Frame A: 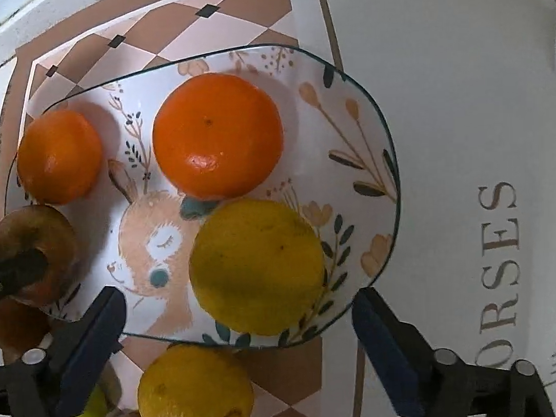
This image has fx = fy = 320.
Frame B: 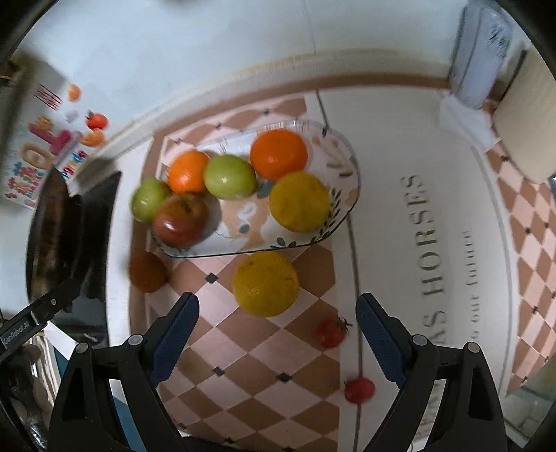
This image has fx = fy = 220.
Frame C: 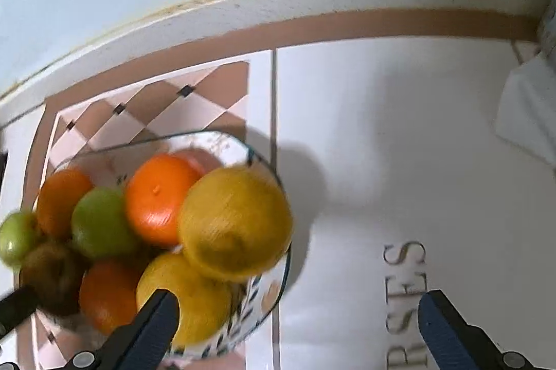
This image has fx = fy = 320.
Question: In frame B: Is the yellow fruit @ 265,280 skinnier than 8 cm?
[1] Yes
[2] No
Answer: 1

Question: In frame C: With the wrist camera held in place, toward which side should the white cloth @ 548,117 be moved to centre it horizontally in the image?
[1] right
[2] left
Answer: 2

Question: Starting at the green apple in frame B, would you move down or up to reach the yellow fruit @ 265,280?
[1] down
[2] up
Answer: 1

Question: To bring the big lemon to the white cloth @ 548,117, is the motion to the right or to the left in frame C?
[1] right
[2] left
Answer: 1

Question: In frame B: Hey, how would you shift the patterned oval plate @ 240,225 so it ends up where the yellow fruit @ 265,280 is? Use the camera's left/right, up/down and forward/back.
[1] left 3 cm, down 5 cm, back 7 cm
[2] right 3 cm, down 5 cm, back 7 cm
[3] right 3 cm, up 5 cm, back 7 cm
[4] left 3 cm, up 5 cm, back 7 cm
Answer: 2

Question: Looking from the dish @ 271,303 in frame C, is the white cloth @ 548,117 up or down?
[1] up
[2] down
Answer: 1

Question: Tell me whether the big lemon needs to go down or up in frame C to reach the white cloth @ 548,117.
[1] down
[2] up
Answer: 2

